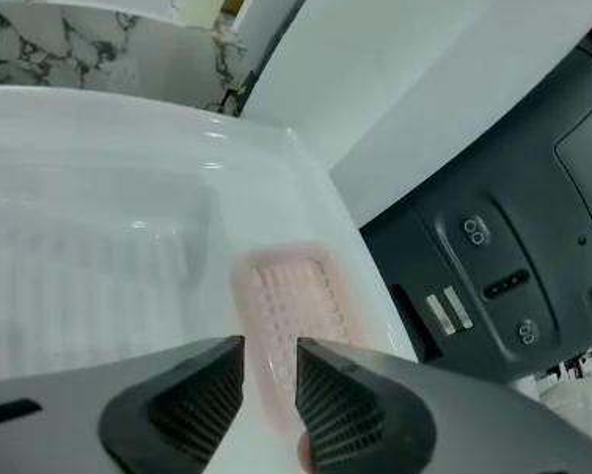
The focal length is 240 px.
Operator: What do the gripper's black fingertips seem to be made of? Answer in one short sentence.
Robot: They seem to be made of black rubber or plastic.
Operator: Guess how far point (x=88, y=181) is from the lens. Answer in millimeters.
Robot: 125 mm
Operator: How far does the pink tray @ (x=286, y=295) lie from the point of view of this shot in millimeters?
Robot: 168 mm
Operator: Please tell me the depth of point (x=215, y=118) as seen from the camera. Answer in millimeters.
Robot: 195 mm
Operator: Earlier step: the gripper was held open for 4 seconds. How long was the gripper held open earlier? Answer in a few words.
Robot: 4 seconds
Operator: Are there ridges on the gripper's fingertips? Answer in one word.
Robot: Yes
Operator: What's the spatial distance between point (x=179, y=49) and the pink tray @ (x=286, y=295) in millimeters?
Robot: 410 mm
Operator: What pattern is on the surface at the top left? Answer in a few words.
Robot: Dark marble-like veins
